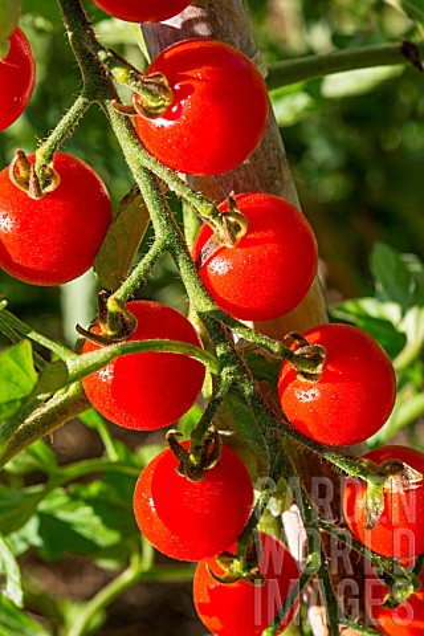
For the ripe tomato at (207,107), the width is 2.9 centimetres.
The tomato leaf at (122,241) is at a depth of 37.4 centimetres.
